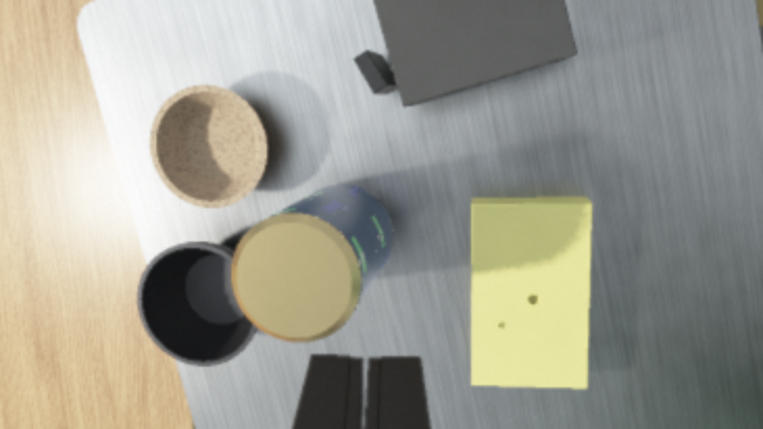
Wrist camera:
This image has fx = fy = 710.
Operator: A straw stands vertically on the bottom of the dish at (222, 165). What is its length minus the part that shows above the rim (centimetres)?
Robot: 2.3
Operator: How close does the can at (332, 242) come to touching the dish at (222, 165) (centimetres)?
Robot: 2.6
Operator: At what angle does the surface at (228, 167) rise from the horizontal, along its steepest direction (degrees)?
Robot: 1
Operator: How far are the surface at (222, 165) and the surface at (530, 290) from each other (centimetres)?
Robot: 21.1
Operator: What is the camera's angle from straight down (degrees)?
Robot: 13
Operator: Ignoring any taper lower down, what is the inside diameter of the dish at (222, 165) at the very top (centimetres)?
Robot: 6.7
